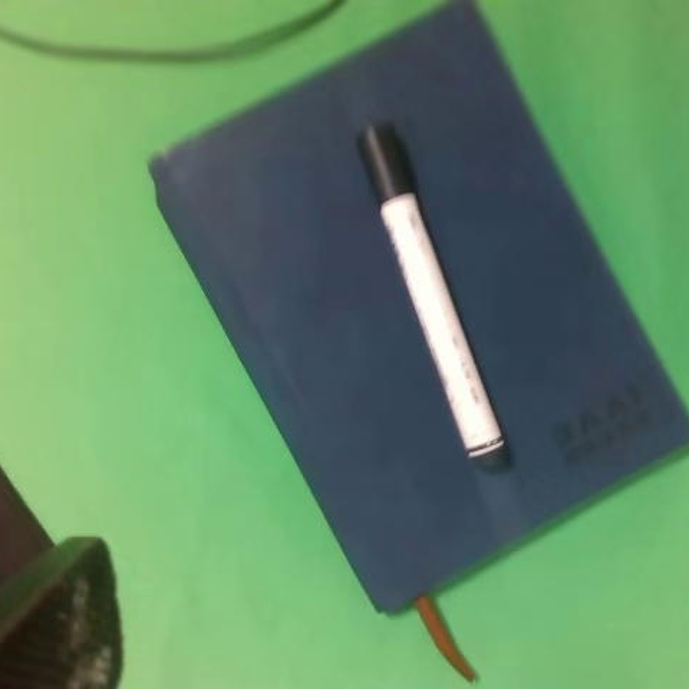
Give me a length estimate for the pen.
151 millimetres

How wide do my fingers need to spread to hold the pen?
17 millimetres

